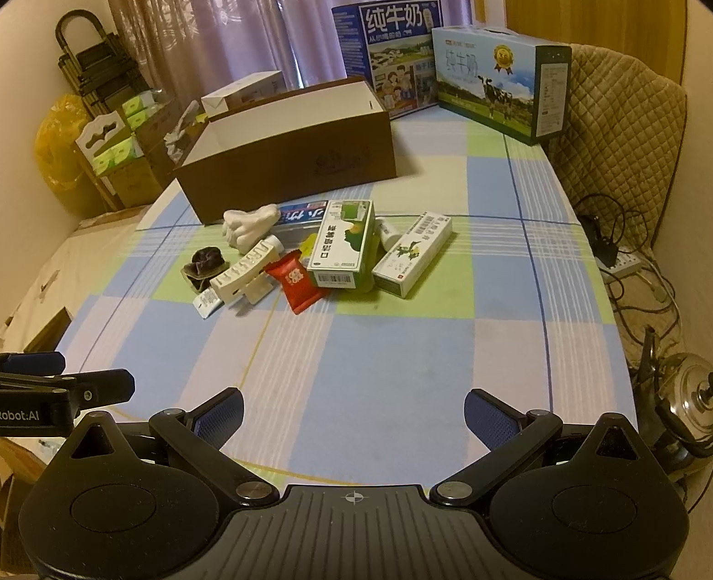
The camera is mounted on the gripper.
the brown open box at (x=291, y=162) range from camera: 48.3 centimetres
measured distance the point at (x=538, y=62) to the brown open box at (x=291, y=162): 45.2 centimetres
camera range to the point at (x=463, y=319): 33.3 centimetres
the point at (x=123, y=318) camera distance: 42.7 centimetres
